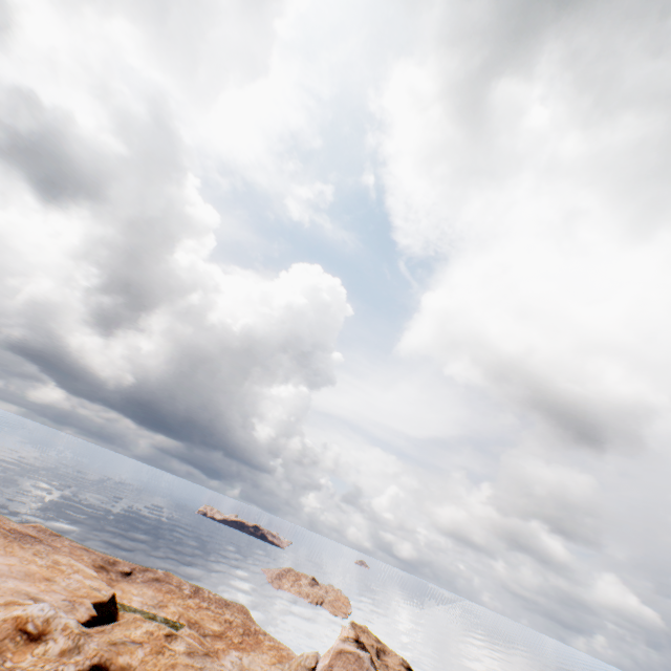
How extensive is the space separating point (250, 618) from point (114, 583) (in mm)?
17978

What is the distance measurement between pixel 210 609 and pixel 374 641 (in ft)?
86.5

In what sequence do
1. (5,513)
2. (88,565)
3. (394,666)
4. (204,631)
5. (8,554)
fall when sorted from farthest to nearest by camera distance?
(5,513), (394,666), (204,631), (88,565), (8,554)

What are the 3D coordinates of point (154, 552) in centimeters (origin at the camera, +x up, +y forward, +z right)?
(-5066, 7850, -4232)

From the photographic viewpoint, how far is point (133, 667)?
62.8 feet

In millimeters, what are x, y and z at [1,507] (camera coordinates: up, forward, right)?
(-33928, 66000, -65691)

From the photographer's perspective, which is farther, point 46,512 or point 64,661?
point 46,512

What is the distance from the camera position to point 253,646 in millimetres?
38188

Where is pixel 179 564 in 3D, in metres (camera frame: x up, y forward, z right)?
(-52.62, 77.06, -35.76)

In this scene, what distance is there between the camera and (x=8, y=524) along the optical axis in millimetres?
30047

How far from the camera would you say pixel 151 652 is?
2067 centimetres

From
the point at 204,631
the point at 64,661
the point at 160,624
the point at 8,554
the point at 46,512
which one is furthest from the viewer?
the point at 46,512

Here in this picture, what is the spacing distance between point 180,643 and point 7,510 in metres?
70.5

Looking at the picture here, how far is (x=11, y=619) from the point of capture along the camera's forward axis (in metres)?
18.3

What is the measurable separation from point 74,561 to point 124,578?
8.41 m

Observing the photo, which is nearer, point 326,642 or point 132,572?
point 132,572

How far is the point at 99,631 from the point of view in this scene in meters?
21.8

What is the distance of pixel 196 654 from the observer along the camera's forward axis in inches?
891

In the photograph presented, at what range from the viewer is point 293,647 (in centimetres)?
5922

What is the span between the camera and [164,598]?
37406 mm

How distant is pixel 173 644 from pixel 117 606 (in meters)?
9.92

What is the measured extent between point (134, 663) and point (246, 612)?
30.2 meters

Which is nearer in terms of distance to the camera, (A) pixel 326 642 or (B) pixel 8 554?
(B) pixel 8 554
